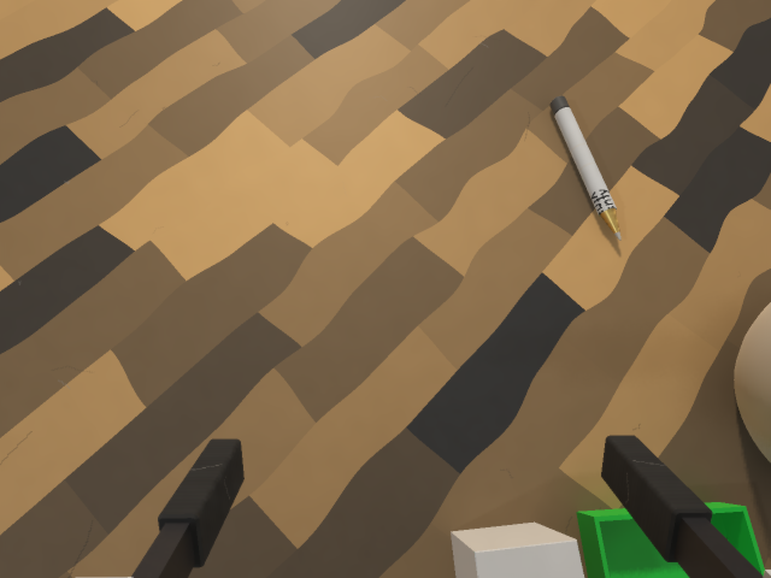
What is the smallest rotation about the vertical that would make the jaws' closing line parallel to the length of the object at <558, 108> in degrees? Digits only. 77
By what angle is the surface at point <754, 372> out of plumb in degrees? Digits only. 18
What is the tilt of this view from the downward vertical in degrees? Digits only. 21
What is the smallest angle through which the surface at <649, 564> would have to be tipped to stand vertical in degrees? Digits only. 90
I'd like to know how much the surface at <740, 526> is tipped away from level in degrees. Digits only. 90
